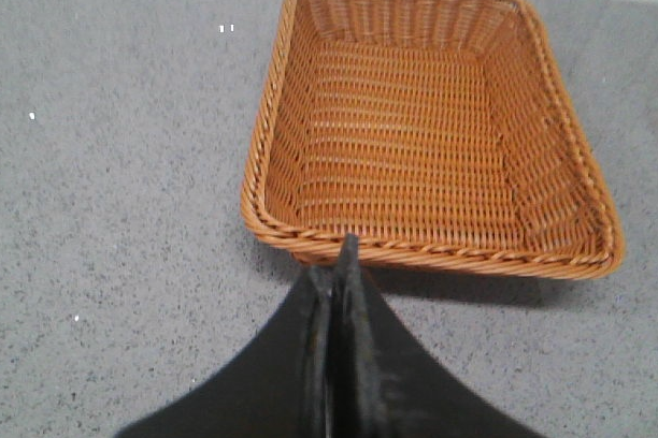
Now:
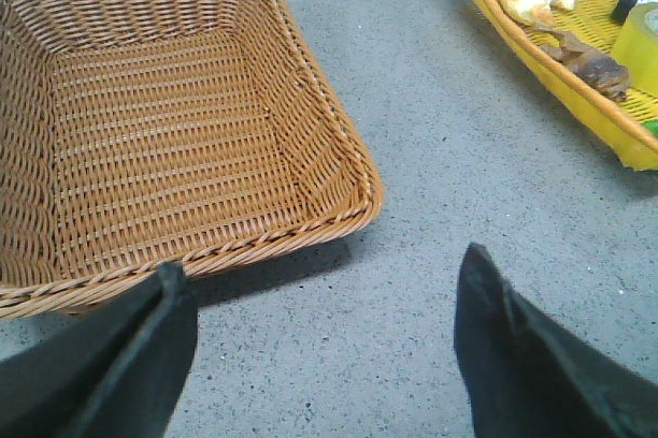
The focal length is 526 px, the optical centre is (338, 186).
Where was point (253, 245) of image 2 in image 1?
[486, 258]
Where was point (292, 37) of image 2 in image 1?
[550, 74]
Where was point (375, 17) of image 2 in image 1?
[622, 75]
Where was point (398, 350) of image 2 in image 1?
[591, 409]
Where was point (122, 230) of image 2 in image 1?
[354, 204]
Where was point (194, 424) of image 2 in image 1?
hidden
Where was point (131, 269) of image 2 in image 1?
[379, 241]
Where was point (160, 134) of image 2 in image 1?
[400, 131]
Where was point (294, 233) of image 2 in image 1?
[526, 260]
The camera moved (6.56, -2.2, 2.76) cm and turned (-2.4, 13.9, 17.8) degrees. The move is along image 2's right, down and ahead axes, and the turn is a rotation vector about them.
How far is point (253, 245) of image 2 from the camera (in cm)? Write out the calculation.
Same point in image 1: (486, 258)
Lens distortion: small
Without the rotation = (486, 258) rotated by (2.4, -13.9, -17.8) degrees = (367, 206)
Shift in x = 367 - 253 = 114 px
Pixels from centre = 367 - 338 = 29 px
Depth = (focal length * move right - pixels from centre * move ahead) / shift = (526 * 6.56 - 29 * 2.76) / 114 = (3450.56 - 80.04) / 114 = 3370.52 / 114 = 29.6 cm
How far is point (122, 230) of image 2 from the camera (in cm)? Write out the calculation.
Same point in image 1: (354, 204)
Lens distortion: small
Without the rotation = (354, 204) rotated by (2.4, -13.9, -17.8) degrees = (228, 197)
Shift in x = 228 - 122 = 106 px
Pixels from centre = 228 - 338 = -110 px
Depth = (focal length * move right - pixels from centre * move ahead) / shift = (526 * 6.56 - (-110) * 2.76) / 106 = (3450.56 - (-303.6)) / 106 = 3754.16 / 106 = 35.4 cm
